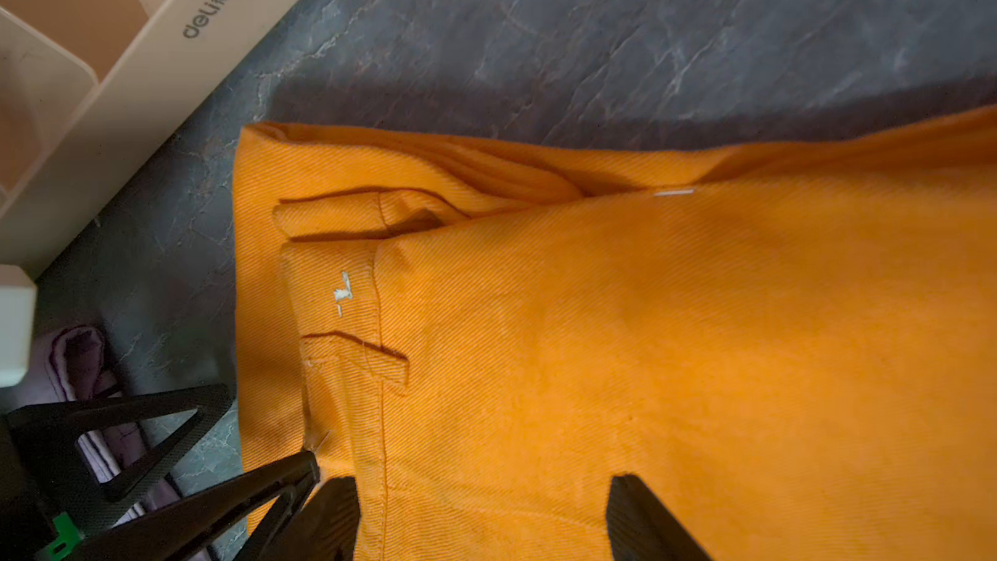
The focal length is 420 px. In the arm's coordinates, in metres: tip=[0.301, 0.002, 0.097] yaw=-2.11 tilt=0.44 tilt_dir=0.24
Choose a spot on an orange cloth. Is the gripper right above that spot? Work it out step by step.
Orange cloth: at (782, 328)
Going straight down, the gripper lands at: (532, 389)
Offset right in the picture ≈ 0.078 m
Offset up in the picture ≈ 0.028 m
Picture right, in the arm's axes = (cos(yaw), sin(yaw)) = (cos(-2.11), sin(-2.11)) = (-0.513, -0.858)
Picture up, in the arm's axes = (-sin(yaw), cos(yaw)) = (0.858, -0.513)
Move = offset right · picture right + offset up · picture up = 0.078 · (-0.513, -0.858) + 0.028 · (0.858, -0.513) = (-0.016, -0.081) m
New position = tip + move = (0.301, 0.002) + (-0.016, -0.081) = (0.285, -0.079) m
Distance to move = √((-0.016)² + (-0.081)²) = 0.083 m
Lined up (within 0.02 m)? 0.083 ≥ 0.02, so no
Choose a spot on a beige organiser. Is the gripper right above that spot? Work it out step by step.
Beige organiser: at (79, 17)
Going straight down, the gripper lands at: (532, 389)
Offset right in the picture ≈ -0.185 m
Offset up in the picture ≈ 0.133 m
Picture right, in the arm's axes = (cos(yaw), sin(yaw)) = (cos(-2.11), sin(-2.11)) = (-0.513, -0.858)
Picture up, in the arm's axes = (-sin(yaw), cos(yaw)) = (0.858, -0.513)
Move = offset right · picture right + offset up · picture up = -0.185 · (-0.513, -0.858) + 0.133 · (0.858, -0.513) = (0.209, 0.091) m
New position = tip + move = (0.301, 0.002) + (0.209, 0.091) = (0.510, 0.093) m
Distance to move = √(0.209² + 0.091²) = 0.228 m
Lined up (within 0.02 m)? 0.228 ≥ 0.02, so no
